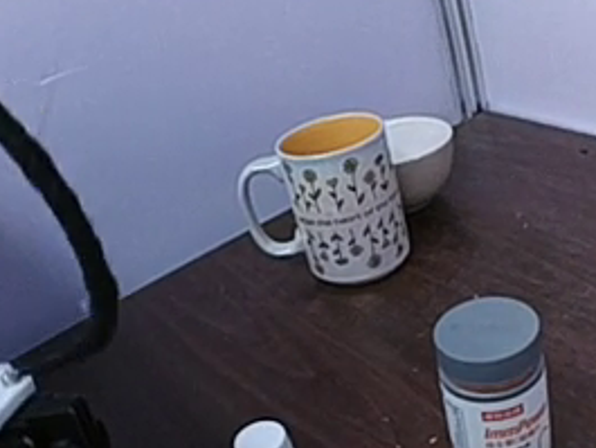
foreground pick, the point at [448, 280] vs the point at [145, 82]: point at [448, 280]
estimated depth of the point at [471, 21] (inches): 35.5
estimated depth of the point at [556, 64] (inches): 31.9
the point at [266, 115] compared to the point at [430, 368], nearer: point at [430, 368]
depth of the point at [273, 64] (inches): 31.9
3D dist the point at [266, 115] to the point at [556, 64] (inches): 12.8
